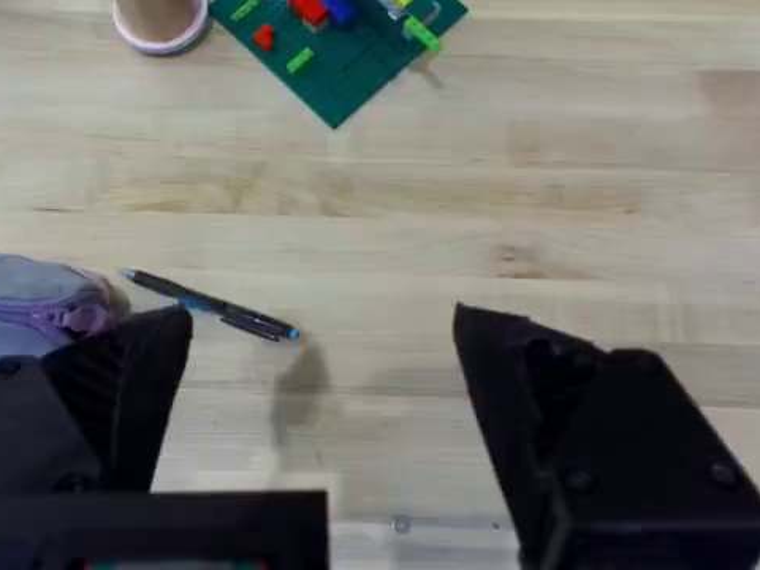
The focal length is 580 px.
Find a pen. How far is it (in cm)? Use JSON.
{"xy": [246, 319], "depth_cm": 43.2}
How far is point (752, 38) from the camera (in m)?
0.48
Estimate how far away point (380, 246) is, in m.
0.45
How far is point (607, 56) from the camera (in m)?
0.48
